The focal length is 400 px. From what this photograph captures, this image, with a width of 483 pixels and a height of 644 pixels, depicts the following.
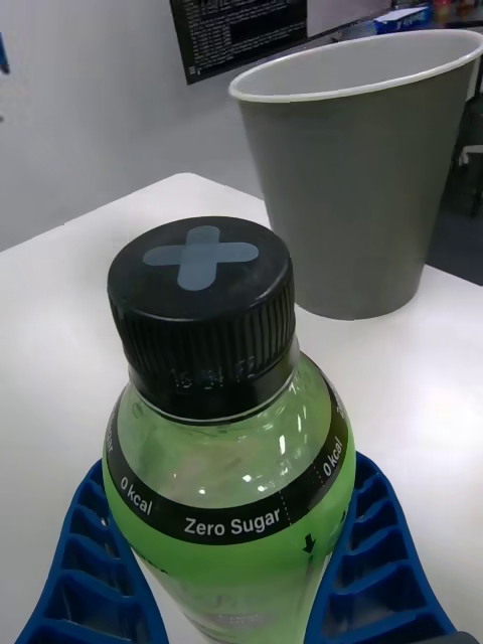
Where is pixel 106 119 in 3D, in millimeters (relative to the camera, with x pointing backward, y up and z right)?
(-1514, 796, -506)

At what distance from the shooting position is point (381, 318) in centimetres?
42.4

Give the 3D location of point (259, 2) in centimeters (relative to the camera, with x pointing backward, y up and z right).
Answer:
(-140.6, 116.2, 7.8)

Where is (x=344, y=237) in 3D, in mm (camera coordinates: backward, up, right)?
(-358, 79, 97)

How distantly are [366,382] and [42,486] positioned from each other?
1.001 ft

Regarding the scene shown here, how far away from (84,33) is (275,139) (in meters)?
1.450

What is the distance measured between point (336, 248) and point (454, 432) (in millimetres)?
186

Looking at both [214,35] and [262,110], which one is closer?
[262,110]

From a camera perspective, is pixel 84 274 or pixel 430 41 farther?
pixel 84 274

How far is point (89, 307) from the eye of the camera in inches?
21.79

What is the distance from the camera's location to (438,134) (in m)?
0.298

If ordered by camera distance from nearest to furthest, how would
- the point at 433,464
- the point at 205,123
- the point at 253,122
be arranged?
the point at 433,464
the point at 253,122
the point at 205,123

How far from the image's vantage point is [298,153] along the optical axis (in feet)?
1.031

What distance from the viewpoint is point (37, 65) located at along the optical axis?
131.3cm

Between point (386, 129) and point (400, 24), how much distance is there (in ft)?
7.030

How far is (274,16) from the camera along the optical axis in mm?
1468

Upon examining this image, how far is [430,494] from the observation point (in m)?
0.282

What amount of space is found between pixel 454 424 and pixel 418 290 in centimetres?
17.7

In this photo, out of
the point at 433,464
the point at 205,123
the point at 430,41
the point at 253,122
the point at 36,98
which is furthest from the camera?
the point at 205,123

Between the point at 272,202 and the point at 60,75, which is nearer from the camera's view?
the point at 272,202

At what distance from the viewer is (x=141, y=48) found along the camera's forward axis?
4.843 feet

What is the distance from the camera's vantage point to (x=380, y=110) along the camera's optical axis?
0.271 m

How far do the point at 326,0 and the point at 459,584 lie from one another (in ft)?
7.139
